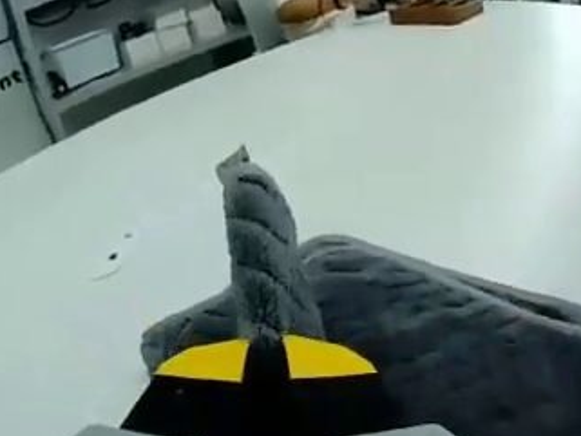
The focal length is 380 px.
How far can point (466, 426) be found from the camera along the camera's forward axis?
156 millimetres

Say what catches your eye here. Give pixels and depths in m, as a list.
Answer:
- brown tray [437, 11]: 1.020 m
- towel [496, 369]: 0.176 m

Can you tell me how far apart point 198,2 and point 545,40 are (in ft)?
8.532

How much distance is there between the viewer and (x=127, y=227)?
39.8cm

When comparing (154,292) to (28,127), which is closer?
(154,292)

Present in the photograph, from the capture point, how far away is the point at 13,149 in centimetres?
194.2

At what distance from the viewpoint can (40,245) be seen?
15.72 inches

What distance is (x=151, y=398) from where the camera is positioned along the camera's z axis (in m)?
0.080

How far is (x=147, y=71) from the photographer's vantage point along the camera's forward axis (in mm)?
2015

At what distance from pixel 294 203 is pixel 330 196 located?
0.119 ft

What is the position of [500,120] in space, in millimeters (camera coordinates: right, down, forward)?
(274, -117, 432)

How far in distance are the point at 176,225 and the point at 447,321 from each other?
279 mm

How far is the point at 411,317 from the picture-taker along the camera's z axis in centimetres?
22.4

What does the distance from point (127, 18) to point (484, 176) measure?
8.650 ft

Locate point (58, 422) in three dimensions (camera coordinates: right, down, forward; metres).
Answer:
(-0.152, 0.147, 0.200)

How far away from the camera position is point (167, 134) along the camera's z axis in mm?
633

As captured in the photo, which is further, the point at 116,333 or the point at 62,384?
the point at 116,333

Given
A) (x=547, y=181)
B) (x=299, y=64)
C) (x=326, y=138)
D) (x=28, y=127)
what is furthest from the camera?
(x=28, y=127)
